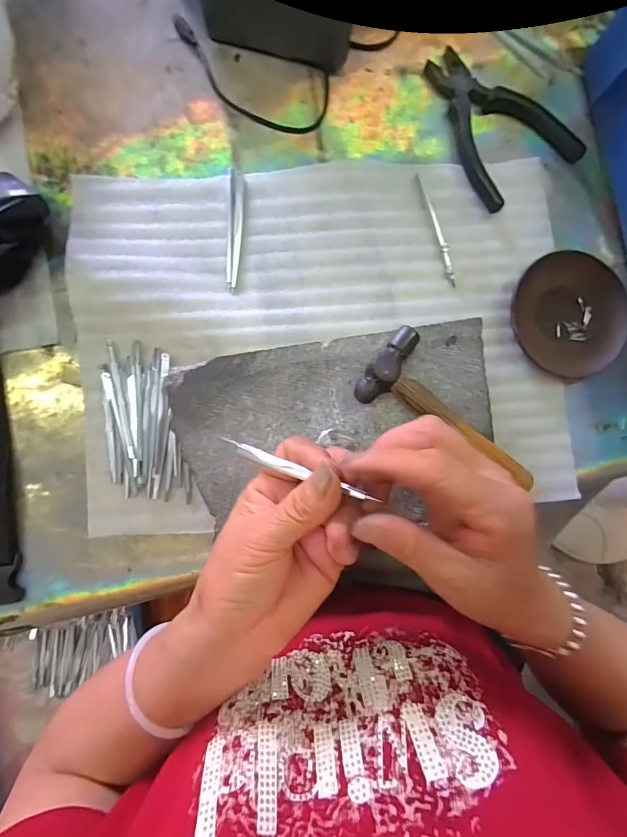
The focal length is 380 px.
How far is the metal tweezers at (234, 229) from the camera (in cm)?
34.4
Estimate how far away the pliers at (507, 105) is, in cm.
35.6
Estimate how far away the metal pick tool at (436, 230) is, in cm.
35.4
